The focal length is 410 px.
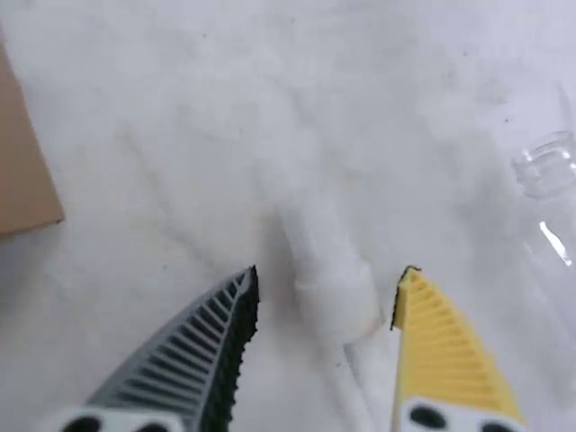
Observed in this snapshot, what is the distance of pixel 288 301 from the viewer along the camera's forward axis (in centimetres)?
14.2

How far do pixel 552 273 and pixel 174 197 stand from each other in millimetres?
143

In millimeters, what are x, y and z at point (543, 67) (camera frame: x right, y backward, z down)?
(94, -152, -56)

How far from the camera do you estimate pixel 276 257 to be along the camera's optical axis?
0.141 metres

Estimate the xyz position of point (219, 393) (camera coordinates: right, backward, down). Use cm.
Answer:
(-1.6, -9.2, 4.0)

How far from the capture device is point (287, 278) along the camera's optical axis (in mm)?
142

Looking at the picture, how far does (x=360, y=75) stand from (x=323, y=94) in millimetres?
15

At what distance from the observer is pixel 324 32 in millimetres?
140

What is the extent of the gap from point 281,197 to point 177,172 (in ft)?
0.116

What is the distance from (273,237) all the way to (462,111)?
0.270ft

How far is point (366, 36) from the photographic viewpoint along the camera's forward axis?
0.466 feet

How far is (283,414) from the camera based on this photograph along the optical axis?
5.62 inches

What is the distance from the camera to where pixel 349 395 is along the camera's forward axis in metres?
0.147

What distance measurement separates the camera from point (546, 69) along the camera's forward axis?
0.500 ft

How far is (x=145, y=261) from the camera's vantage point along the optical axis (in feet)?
0.443

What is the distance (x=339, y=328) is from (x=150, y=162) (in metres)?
0.083

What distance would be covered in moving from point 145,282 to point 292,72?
0.282 ft

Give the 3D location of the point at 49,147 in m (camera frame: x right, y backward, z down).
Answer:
(-0.077, -0.130, -0.022)
